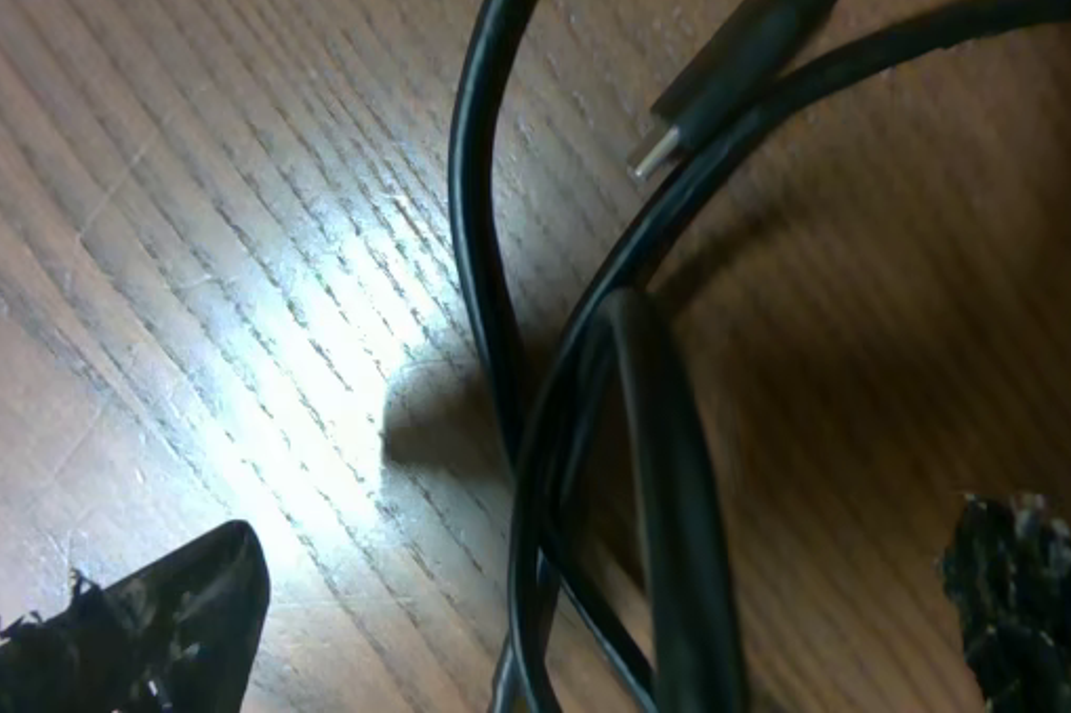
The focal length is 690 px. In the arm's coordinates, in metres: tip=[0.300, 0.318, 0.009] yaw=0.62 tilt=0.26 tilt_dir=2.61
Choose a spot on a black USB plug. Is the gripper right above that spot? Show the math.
Black USB plug: pixel (764, 32)
Where the gripper would land: (599, 513)
Gap right in the picture ~ 0.023 m
Gap up in the picture ~ 0.074 m
Picture right, in the arm's axes = (cos(yaw), sin(yaw)) = (cos(0.62), sin(0.62)) = (0.814, 0.581)
Picture up, in the arm's axes = (-sin(yaw), cos(yaw)) = (-0.581, 0.814)
Move = gap right * picture right + gap up * picture up = 0.023 * (0.814, 0.581) + 0.074 * (-0.581, 0.814) = (-0.024, 0.074) m
New position = tip + move = (0.300, 0.318) + (-0.024, 0.074) = (0.276, 0.392) m
Length of the move = sqrt((-0.024)**2 + 0.074**2) = 0.078 m
Lined up (within 0.02 m)? 0.078 >= 0.02, so no
